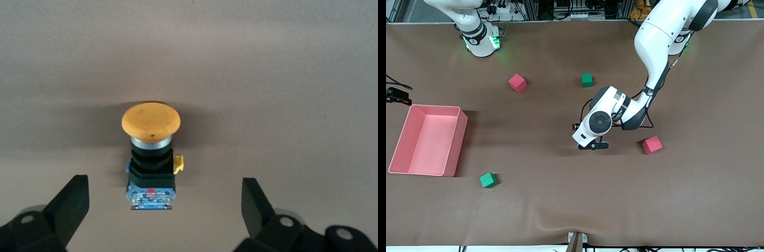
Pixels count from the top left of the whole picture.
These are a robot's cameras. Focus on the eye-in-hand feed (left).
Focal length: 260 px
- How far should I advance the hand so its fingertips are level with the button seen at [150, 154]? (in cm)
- 1.5 centimeters
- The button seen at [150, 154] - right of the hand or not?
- no
